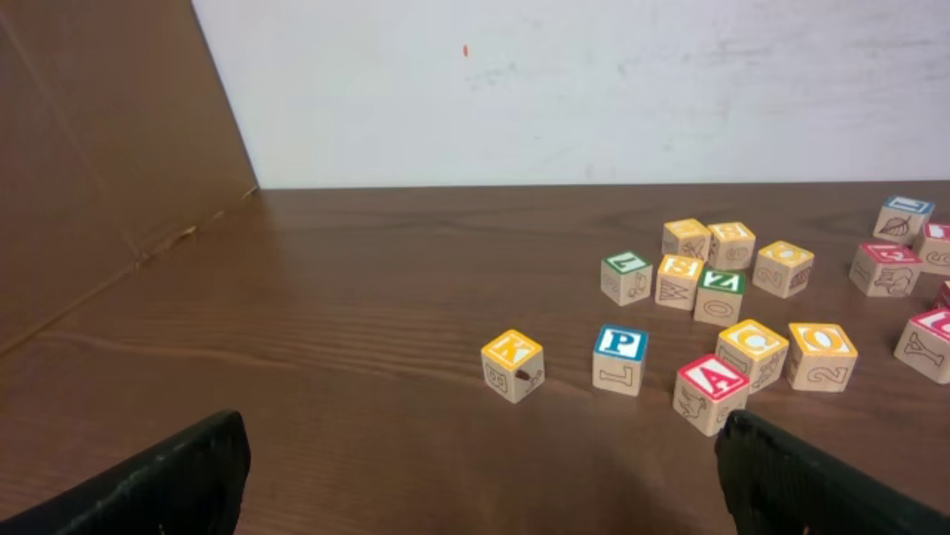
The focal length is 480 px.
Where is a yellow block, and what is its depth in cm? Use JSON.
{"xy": [511, 364], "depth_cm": 30.2}
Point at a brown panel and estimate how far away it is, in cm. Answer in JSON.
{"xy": [89, 164], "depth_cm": 48.7}
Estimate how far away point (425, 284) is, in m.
0.451
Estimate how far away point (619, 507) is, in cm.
24.8
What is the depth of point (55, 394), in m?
0.373
